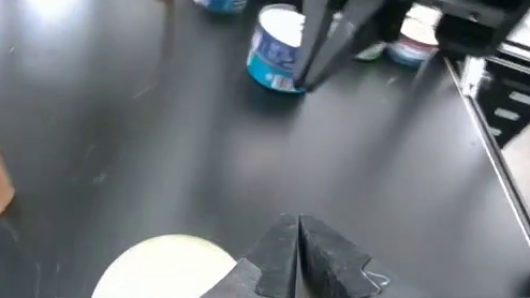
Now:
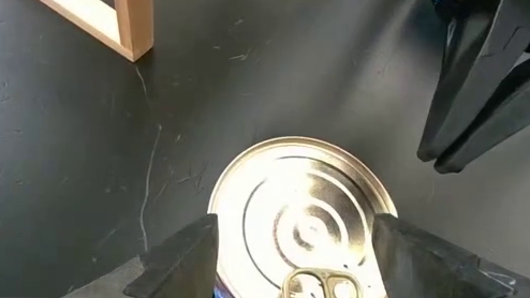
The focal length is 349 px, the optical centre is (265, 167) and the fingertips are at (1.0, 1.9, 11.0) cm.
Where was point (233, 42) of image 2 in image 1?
[91, 165]
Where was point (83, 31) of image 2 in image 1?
out of view
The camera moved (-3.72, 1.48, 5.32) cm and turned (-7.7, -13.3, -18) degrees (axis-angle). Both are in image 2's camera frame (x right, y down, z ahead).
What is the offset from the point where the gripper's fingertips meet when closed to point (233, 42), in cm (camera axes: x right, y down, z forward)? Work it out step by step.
Match in image 1: (91, 165)
Lens distortion: small
Without the rotation = (91, 165) rotated by (7.7, 13.3, 18) degrees = (195, 82)
Disparity in y = 82 - 42 = 40 px
Pixels from centre = 82 - 167 = -85 px
Depth = (focal length * move down - pixels from centre * move ahead) / disparity = (349 * 1.48 - (-85) * 5.32) / 40 = (516.52 - (-452.2)) / 40 = 968.72 / 40 = 24.2 cm
Right of the camera = (x - centre x) * depth / focal length = (233 - 265) * 24.2 / 349 = -2.2 cm
Down from the camera = (y - centre y) * depth / focal length = (42 - 167) * 24.2 / 349 = -8.7 cm
Offset = (right, down, depth) - fingertips = (-2.2, -8.7, 24.2) - (1.0, 1.9, 11.0) = (-3.2, -10.6, 13.2) cm
Is that point where the fingertips would close? no
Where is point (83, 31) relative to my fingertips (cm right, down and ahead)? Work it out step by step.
Match in image 1: out of view, so can't triangulate
Depth ~ 20.9 cm
Right of the camera ~ -11.1 cm
Down from the camera ~ -8.2 cm
Offset = (right, down, depth) - fingertips = (-11.1, -8.2, 20.9) - (1.0, 1.9, 11.0) = (-12.1, -10.1, 9.9) cm
Is that point where the fingertips would close? no
